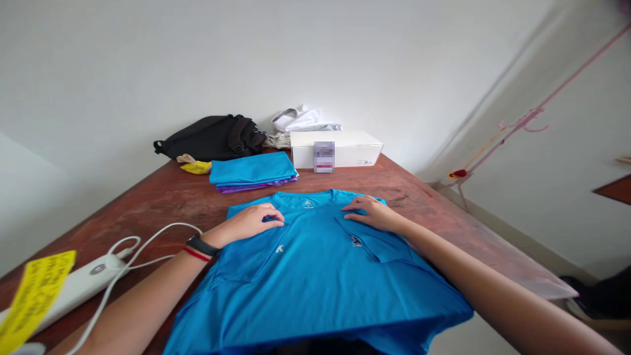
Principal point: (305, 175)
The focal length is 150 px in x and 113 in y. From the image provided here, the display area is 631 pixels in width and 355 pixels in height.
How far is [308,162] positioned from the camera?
0.562 meters

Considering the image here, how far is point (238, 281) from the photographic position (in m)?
0.267

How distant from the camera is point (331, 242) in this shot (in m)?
0.334

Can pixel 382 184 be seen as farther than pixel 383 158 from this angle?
No

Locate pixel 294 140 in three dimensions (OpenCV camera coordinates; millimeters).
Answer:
(-43, -182, 593)

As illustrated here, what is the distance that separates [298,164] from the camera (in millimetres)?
580

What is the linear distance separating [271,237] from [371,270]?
0.213 m

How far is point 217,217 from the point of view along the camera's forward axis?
39.2 centimetres

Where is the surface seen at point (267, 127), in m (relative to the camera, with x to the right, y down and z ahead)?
(-0.242, -0.402, 0.973)

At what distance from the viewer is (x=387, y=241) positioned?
1.075 feet

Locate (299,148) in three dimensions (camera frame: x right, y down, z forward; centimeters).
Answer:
(-2.0, -12.4, 54.0)

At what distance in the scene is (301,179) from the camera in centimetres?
55.3

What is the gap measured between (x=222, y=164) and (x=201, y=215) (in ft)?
0.660

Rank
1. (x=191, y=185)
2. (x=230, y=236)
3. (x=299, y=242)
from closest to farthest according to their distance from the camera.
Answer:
1. (x=230, y=236)
2. (x=299, y=242)
3. (x=191, y=185)

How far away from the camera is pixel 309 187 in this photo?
500mm

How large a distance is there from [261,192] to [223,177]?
0.409 ft

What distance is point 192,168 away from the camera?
580 millimetres

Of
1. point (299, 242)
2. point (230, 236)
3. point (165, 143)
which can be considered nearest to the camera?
point (230, 236)

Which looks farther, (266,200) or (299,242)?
(266,200)

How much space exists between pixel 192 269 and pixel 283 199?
260mm

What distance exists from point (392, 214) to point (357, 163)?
1.098 feet

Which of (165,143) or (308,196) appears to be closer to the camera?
(308,196)

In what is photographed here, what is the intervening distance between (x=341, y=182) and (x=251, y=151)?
382mm
